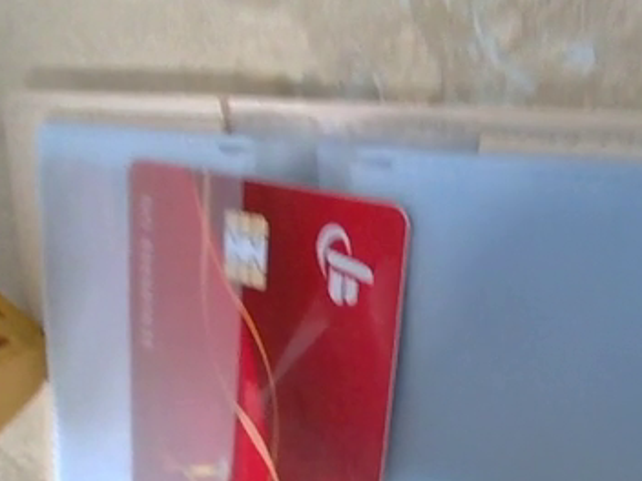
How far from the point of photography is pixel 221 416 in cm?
11.9

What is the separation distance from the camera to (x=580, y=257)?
3.40 inches

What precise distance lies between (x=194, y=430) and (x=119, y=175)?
47 mm

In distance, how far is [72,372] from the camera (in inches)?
5.73

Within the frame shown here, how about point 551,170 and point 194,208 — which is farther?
point 194,208

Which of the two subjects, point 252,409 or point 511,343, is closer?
point 511,343

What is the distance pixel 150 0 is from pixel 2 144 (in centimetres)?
5.5

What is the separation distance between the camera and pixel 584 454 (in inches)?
3.47

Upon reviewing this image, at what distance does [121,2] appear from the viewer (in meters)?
0.134

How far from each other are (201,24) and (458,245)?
60 millimetres

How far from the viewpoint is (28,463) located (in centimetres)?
17.7

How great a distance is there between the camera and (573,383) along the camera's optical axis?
8.8 cm

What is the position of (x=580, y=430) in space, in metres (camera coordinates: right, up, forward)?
(0.033, -0.024, 0.088)

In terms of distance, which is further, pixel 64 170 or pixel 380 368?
pixel 64 170

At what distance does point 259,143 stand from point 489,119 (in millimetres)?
35

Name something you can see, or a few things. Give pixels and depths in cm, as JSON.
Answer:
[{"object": "red credit card", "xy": [303, 423], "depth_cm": 10.8}]

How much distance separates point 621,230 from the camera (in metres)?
0.084

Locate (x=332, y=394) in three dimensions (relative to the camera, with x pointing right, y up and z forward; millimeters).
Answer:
(2, -23, 104)
